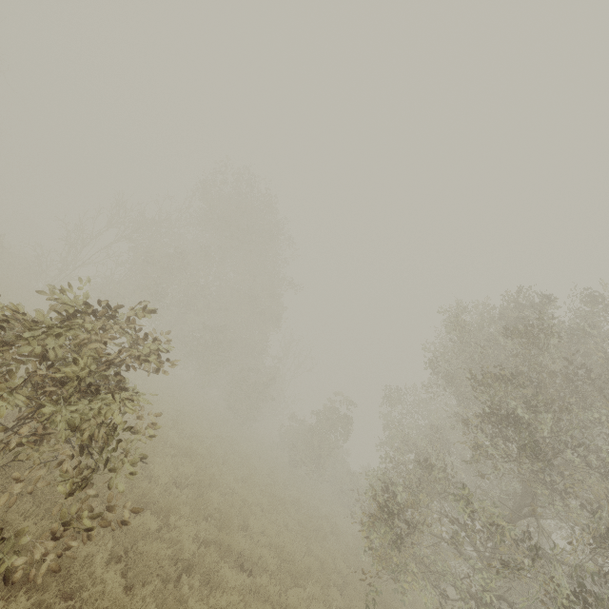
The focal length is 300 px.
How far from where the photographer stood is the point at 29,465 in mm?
5078

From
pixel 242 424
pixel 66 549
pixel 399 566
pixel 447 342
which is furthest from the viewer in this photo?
pixel 242 424

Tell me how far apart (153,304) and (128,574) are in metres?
19.7

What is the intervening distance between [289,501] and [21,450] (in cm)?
1154

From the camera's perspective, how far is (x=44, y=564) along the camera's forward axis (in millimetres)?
3764

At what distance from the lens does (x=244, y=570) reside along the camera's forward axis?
7.58 m

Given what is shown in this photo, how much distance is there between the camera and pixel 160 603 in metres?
4.89

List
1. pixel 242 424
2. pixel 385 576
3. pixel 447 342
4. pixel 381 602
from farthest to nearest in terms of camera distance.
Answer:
pixel 242 424 → pixel 447 342 → pixel 385 576 → pixel 381 602

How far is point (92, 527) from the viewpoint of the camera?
4.03 m

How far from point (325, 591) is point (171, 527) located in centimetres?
501

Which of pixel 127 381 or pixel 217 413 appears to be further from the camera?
pixel 217 413

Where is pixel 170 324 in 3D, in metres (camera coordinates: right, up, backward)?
(-12.00, -1.75, -27.33)

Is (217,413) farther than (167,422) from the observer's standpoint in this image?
Yes

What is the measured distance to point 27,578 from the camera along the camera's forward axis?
3.86 m

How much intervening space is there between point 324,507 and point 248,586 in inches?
452

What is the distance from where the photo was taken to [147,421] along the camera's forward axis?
12242mm

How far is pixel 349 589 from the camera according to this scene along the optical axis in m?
9.37

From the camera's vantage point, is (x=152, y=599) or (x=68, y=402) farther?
(x=152, y=599)

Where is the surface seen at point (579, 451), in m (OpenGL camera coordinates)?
(7.36, -3.93, -8.13)

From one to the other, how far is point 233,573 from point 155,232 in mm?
24060

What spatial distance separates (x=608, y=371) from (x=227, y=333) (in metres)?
21.7

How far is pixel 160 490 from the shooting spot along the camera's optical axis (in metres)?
7.85
